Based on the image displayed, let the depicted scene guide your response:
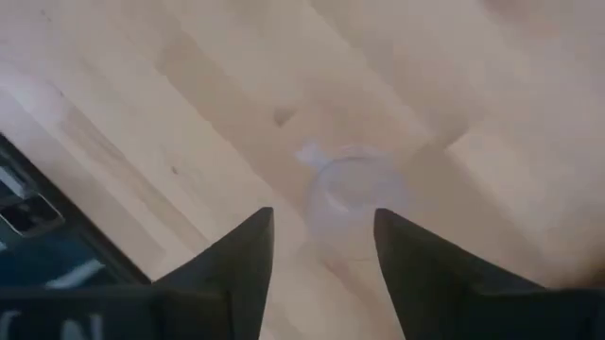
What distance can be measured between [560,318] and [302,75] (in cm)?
26.0

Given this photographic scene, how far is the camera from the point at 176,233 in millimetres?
335

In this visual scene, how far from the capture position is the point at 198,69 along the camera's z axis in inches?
11.39

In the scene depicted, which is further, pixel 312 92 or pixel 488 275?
pixel 312 92

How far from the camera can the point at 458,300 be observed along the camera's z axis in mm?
61

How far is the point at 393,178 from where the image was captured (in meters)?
0.28

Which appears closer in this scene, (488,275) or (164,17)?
(488,275)

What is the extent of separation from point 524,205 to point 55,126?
1.551ft

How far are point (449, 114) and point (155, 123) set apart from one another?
0.912 feet

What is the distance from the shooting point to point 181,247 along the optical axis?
338mm

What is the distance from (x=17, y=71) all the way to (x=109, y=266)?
23.0cm

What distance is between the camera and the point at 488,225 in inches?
10.99

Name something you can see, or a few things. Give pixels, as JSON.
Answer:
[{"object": "small clear glass", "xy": [352, 200]}]

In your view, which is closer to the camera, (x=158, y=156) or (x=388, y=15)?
(x=388, y=15)

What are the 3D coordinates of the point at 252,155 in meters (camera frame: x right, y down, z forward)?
(-0.047, -0.015, 0.300)

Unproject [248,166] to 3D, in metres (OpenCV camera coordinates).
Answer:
(-0.052, -0.004, 0.304)

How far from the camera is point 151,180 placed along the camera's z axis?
325 mm

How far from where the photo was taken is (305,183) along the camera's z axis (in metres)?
0.30
